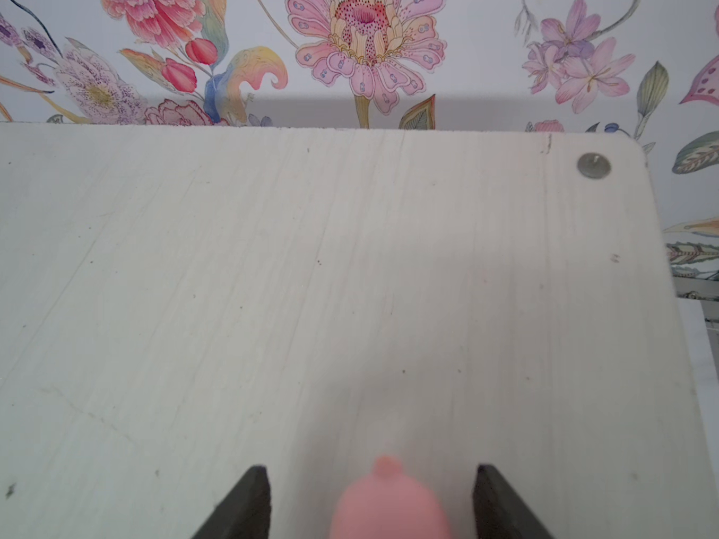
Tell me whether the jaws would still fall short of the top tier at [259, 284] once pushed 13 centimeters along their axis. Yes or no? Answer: no
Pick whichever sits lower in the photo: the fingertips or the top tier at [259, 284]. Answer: the fingertips
